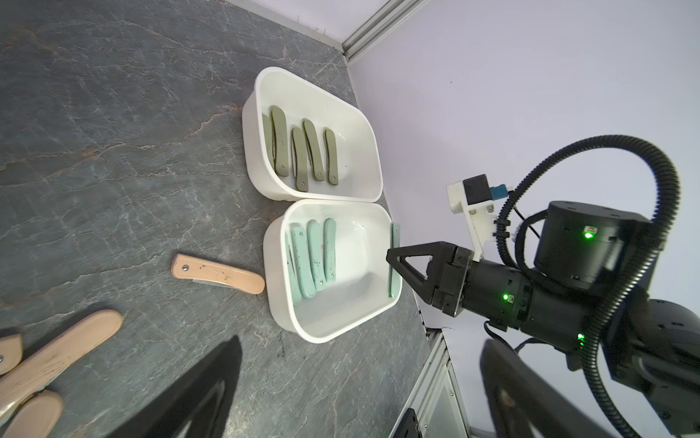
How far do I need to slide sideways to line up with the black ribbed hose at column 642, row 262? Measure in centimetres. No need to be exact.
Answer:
Right by 19 cm.
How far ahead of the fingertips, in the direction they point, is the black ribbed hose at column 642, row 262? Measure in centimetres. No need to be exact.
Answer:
7 cm.
